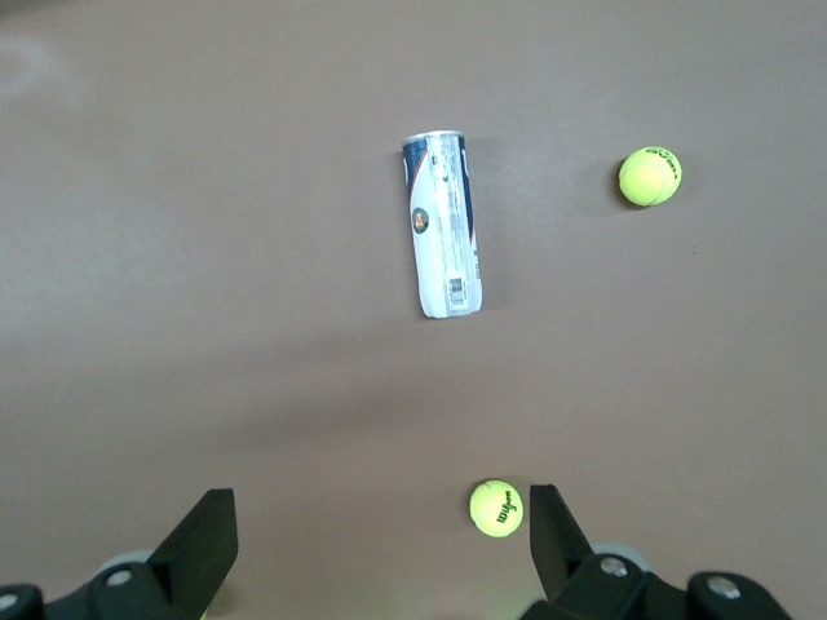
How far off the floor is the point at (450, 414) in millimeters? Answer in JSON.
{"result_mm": 0}
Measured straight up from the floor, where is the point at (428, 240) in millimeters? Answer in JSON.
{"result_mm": 62}
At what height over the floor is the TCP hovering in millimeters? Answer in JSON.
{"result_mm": 490}
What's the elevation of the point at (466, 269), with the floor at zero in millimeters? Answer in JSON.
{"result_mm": 63}
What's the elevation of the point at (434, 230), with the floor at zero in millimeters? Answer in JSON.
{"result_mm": 65}
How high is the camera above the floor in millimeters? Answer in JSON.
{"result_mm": 643}
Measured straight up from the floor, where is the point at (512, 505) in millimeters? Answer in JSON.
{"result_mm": 51}
